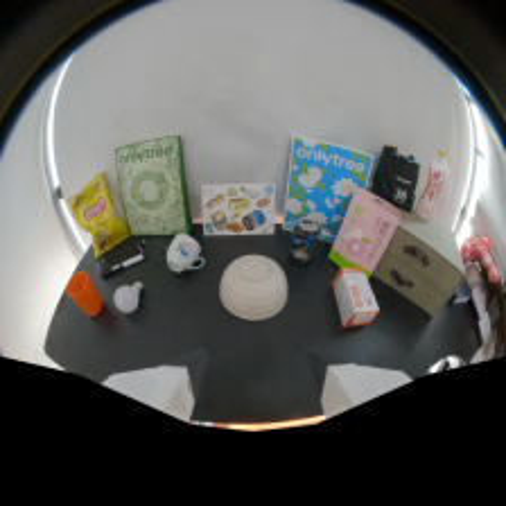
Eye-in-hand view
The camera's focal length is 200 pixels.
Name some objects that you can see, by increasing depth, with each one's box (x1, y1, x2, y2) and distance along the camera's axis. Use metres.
1. white light bulb: [113, 282, 142, 314], 0.328 m
2. orange and white box: [332, 267, 380, 328], 0.329 m
3. white bowl: [219, 255, 287, 321], 0.351 m
4. pink package: [328, 187, 402, 278], 0.409 m
5. white mug: [167, 233, 206, 273], 0.418 m
6. yellow chip bag: [68, 172, 131, 258], 0.428 m
7. black can: [289, 219, 321, 264], 0.429 m
8. blue floral box: [282, 138, 373, 242], 0.447 m
9. green box: [115, 136, 192, 235], 0.458 m

